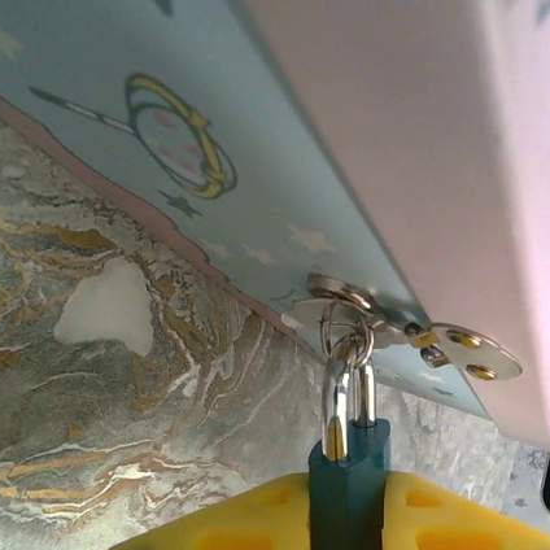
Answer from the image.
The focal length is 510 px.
<question>What's the camera depth reading for the metal hasp at x=437, y=339, in centimeters?</question>
<answer>About 8.0 centimetres</answer>
<question>Wrist camera view: which way, up or down, to aim the gripper at the metal hasp at x=437, y=339?</question>
<answer>Up</answer>
<question>How big is the sideways gap from the hand to the metal hasp at x=437, y=339, and which way, in centimeters?</question>
<answer>Right: 1.4 centimetres</answer>
<question>What is the separation between the fingertips and the tiny teal padlock at x=345, y=519, in centimeters?</question>
<answer>About 1.4 centimetres</answer>
